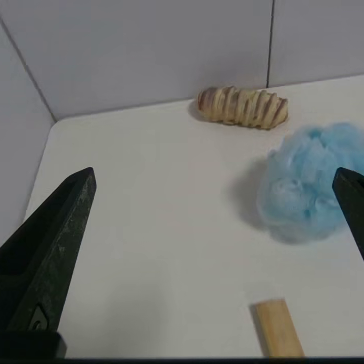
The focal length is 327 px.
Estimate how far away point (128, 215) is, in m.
0.43
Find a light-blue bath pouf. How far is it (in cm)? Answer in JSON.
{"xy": [319, 182], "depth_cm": 31.7}
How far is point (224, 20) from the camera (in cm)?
47.2
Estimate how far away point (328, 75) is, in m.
0.56
